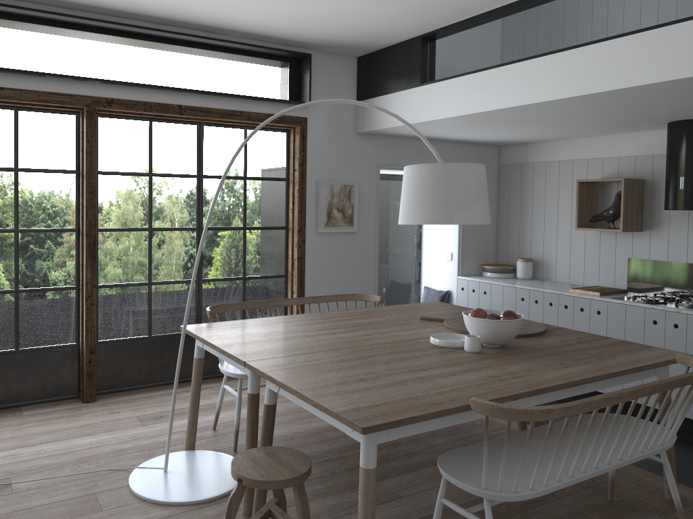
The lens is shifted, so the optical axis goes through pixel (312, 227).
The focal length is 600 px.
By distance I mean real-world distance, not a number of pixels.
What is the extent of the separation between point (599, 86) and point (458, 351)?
1.75m

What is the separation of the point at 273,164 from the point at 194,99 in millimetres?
925

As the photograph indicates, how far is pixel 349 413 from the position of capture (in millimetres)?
2095

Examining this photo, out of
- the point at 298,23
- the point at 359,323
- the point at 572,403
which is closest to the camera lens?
the point at 572,403

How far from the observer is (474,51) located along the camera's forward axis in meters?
4.37

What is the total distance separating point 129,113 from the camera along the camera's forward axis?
4.55m

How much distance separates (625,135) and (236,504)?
4672 mm

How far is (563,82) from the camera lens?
3645 millimetres

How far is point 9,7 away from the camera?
13.1 feet

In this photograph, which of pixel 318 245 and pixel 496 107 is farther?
pixel 318 245

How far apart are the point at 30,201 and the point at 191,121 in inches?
53.7

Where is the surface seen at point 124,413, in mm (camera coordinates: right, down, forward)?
(-1316, 1307, 4203)

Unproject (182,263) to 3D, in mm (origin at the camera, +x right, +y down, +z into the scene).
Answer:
(-1058, 292, 4886)

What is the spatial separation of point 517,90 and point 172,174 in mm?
2666

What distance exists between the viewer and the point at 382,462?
345 centimetres

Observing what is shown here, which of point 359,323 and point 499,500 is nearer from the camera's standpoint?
point 499,500

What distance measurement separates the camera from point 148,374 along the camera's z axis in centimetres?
478

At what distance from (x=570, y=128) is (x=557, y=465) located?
11.2 ft

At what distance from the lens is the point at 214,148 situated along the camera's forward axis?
4984 millimetres

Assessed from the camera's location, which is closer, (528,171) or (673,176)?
(673,176)

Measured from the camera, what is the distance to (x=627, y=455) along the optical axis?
8.12 feet

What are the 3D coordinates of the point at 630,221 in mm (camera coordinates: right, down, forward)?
(2695, -52, 5061)

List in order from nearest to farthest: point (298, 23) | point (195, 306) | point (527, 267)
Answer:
1. point (298, 23)
2. point (195, 306)
3. point (527, 267)
